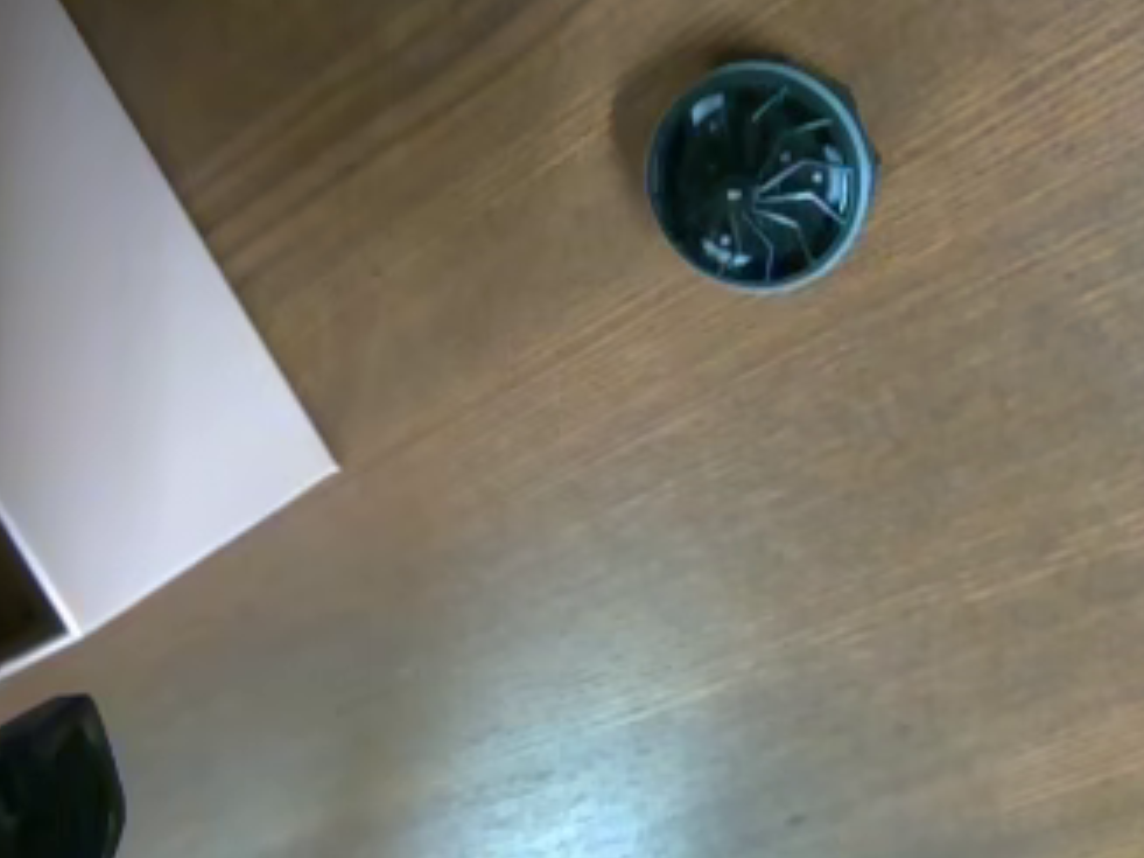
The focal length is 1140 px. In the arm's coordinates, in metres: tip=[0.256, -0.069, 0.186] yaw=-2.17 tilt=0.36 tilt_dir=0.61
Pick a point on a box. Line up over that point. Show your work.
Box: at (8, 243)
Going straight down, the gripper lands at: (939, 257)
Error right in the image ≈ -0.222 m
Error up in the image ≈ 0.001 m
Image right, in the arm's axes = (cos(yaw), sin(yaw)) = (cos(-2.17), sin(-2.17)) = (-0.564, -0.826)
Image up, in the arm's axes = (-sin(yaw), cos(yaw)) = (0.826, -0.564)
Move = error right × image right + error up × image up = -0.222 × (-0.564, -0.826) + 0.001 × (0.826, -0.564) = (0.126, 0.183) m
Goal = tip + move = (0.256, -0.069) + (0.126, 0.183) = (0.382, 0.114) m
Length of the move = √(0.126² + 0.183²) = 0.222 m
Lined up before the move (within 0.02 m)? 0.222 ≥ 0.02, so no
